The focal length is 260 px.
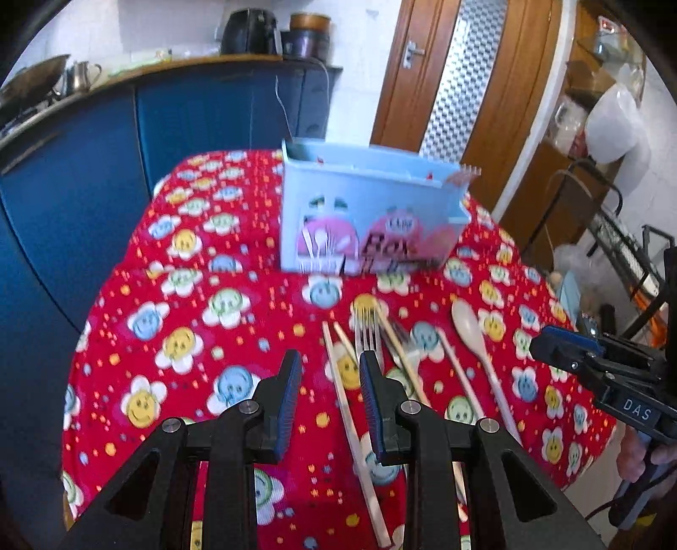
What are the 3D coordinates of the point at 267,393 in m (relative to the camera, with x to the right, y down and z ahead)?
(-0.023, 0.037, 0.086)

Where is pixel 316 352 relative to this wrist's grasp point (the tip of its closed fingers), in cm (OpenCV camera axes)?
(-1.2, 1.3, 6.4)

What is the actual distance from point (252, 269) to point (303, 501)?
21.4 centimetres

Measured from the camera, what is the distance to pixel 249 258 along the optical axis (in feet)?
0.884

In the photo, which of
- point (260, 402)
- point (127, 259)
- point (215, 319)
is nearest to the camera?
point (260, 402)

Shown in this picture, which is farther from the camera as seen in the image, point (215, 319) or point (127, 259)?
point (127, 259)

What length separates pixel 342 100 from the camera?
1267 mm

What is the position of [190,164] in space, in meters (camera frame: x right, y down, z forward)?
(-0.256, -0.226, 0.381)

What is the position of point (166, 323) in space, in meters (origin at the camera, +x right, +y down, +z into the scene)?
(-0.138, 0.028, 0.185)

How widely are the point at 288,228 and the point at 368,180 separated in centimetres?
7.8

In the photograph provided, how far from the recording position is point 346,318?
0.719 ft

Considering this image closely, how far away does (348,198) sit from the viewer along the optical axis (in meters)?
0.192

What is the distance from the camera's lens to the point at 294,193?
7.39 inches

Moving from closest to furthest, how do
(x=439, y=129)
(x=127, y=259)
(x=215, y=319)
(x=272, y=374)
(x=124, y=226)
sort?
(x=272, y=374) < (x=215, y=319) < (x=127, y=259) < (x=124, y=226) < (x=439, y=129)

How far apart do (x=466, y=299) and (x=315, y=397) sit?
0.617 feet

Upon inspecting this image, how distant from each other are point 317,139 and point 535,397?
1.600 metres

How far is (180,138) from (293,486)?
0.794 m

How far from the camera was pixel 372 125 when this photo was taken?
1.316 m

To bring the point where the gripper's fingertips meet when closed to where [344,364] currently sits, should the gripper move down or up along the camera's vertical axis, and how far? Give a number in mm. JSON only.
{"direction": "down", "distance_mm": 21}

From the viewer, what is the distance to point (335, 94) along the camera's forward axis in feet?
4.105

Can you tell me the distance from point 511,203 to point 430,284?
4.584 ft

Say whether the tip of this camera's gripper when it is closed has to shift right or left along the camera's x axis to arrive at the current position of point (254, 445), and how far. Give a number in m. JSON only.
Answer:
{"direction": "left", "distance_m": 0.023}

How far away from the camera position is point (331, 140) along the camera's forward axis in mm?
1473

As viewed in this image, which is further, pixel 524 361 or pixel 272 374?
pixel 524 361

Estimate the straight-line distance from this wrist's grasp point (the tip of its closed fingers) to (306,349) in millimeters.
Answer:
68

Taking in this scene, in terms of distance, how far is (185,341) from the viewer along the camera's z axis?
178mm

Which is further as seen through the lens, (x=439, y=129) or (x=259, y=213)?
(x=439, y=129)
